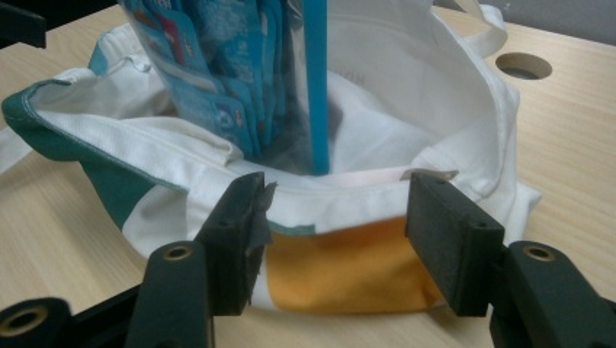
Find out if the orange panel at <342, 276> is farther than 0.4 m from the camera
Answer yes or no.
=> No
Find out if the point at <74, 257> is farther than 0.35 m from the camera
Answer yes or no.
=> No
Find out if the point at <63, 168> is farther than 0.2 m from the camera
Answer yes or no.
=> Yes
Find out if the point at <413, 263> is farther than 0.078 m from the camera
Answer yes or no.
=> Yes
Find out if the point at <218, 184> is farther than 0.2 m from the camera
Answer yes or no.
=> No
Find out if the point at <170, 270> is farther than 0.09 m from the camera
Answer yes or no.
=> No
